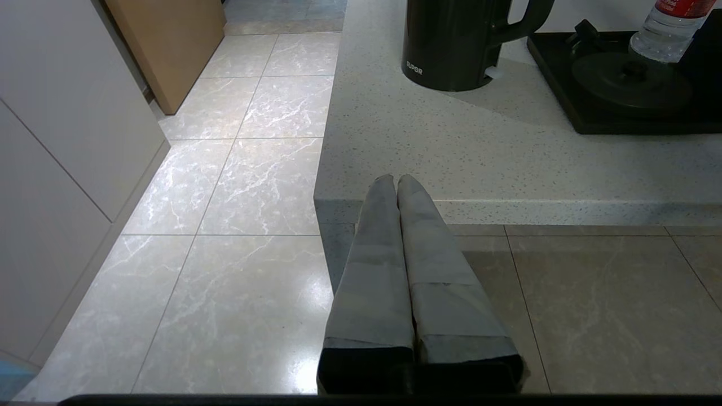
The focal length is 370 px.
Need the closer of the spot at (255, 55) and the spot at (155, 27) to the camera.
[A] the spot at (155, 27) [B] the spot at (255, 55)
A
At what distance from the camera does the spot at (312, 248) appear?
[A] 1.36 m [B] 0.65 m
A
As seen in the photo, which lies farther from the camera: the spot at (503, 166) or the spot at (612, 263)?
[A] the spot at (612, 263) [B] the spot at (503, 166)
A
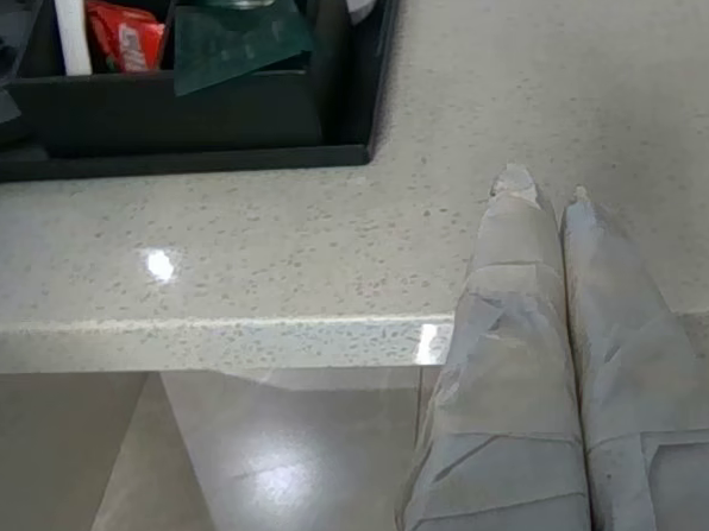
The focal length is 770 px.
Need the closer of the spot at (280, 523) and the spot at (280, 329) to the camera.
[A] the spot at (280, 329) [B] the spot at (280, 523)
A
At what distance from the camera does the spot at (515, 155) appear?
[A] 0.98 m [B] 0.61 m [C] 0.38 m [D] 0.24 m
C
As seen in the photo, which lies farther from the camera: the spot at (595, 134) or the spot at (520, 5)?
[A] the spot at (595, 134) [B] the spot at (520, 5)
B
